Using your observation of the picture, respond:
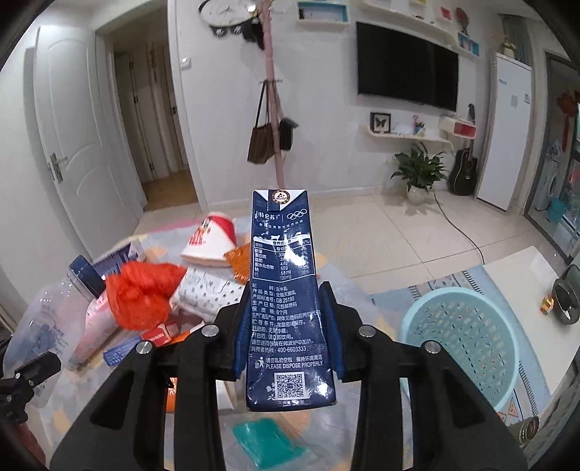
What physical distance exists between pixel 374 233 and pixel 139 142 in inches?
123.36

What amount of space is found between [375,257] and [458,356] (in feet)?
3.287

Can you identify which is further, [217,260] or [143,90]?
[143,90]

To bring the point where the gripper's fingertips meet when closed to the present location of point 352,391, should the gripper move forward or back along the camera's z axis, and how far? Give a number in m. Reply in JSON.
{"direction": "forward", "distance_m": 0.041}

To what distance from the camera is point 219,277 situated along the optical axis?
0.297 metres

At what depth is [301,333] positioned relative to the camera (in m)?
0.093

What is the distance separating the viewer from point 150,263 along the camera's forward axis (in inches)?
9.91

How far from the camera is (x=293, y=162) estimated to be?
170.7cm

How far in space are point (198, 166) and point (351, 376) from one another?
1.853 metres

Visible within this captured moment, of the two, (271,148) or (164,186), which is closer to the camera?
(271,148)

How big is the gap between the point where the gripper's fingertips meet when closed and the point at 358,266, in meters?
1.233

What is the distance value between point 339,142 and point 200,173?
115.0 centimetres

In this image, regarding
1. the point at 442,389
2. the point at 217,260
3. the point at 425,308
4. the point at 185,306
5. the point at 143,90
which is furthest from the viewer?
the point at 143,90

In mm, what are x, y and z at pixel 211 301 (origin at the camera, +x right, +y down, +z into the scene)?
(-89, 74, 236)

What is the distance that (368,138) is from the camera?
162.5 cm

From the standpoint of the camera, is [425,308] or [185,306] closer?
[185,306]

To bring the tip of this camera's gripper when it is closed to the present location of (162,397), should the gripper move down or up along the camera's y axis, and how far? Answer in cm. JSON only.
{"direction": "down", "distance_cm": 2.2}

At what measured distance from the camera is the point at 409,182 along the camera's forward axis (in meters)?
1.713

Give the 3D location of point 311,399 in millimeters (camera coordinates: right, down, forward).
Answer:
(9, 66, 72)

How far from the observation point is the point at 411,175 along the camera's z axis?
1620 mm

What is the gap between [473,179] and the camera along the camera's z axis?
1.797 m

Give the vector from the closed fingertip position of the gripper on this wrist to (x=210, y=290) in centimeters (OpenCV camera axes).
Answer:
(-9.5, 2.8, 11.9)

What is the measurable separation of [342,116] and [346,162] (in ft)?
1.296

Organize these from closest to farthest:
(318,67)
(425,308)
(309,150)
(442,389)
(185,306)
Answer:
(442,389), (185,306), (425,308), (318,67), (309,150)

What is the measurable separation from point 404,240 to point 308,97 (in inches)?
48.60

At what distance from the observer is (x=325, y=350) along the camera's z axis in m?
0.088

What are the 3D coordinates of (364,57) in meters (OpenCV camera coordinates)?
(0.542, -1.299, 1.174)
